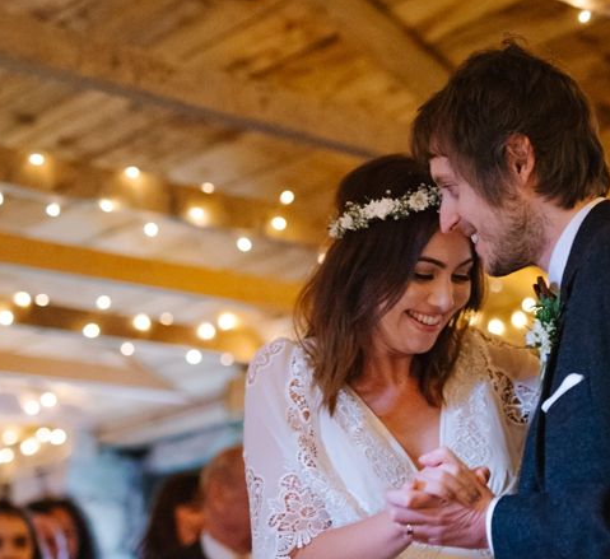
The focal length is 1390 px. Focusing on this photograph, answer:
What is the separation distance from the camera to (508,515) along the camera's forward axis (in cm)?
176

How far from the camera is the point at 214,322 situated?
7.70 m

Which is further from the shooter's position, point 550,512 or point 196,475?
point 196,475

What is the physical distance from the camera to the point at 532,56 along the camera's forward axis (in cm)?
211

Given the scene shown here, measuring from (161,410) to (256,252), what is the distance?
8.53ft

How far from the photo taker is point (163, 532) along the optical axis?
17.5 ft

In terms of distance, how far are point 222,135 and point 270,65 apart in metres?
0.52

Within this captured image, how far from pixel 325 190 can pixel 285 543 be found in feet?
13.6

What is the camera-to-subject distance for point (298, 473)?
2378mm

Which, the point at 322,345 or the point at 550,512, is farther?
the point at 322,345

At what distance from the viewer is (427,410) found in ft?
8.35

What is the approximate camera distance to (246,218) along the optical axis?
6030mm

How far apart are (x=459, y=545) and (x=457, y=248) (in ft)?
2.57

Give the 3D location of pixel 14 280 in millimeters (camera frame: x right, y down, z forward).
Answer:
(-1536, 7, 7399)

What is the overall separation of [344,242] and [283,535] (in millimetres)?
604

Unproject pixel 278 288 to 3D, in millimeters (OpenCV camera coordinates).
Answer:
(-132, 44, 6893)

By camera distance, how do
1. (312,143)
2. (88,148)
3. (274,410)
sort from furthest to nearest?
(88,148) → (312,143) → (274,410)

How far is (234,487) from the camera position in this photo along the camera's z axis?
414 cm

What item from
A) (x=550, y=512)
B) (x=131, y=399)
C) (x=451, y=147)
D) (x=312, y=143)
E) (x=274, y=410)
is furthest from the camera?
(x=131, y=399)

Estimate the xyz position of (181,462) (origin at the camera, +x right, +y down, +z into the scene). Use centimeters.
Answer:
(-84, 125, 948)

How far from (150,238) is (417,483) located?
205 inches

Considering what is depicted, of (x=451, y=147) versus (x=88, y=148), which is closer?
(x=451, y=147)

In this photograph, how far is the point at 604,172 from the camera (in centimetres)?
202
